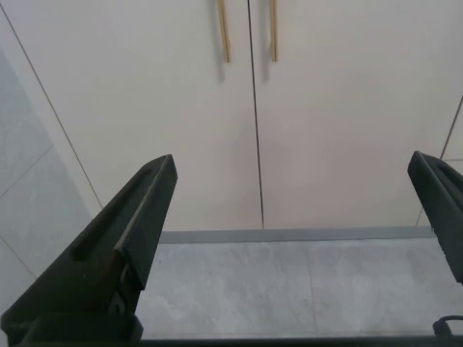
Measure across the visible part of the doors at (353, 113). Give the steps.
Physical size ≈ 40.3 cm
Opposite edges: (258, 113), (453, 113)
Size in the image = 453 - 258 = 195 px
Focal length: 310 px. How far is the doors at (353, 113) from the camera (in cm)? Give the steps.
Depth = focal length · physical size / size in the image = 310 · 40.3 / 195 = 64.1 cm
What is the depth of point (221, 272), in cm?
87.9
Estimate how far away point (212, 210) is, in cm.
80.3
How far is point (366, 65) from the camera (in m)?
0.57
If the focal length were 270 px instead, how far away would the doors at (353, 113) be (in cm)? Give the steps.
Depth = focal length · physical size / size in the image = 270 · 40.3 / 195 = 55.8 cm
